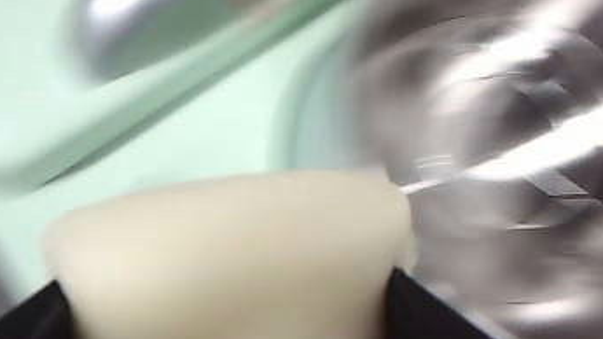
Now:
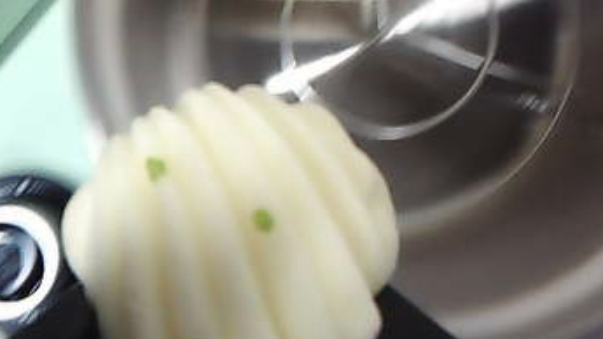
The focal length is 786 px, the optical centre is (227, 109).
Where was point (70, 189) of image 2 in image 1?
hidden
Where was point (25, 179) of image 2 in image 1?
hidden
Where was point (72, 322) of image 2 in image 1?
on the gripper
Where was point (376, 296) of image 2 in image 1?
on the gripper
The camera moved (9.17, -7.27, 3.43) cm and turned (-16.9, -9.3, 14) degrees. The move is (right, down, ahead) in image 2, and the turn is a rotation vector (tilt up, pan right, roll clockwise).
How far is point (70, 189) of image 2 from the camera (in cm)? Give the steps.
Match in image 1: hidden, so can't triangulate
Depth by eye ≈ 25.9 cm
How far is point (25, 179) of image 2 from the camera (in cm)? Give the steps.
Match in image 1: hidden, so can't triangulate
Depth by eye ≈ 25.7 cm
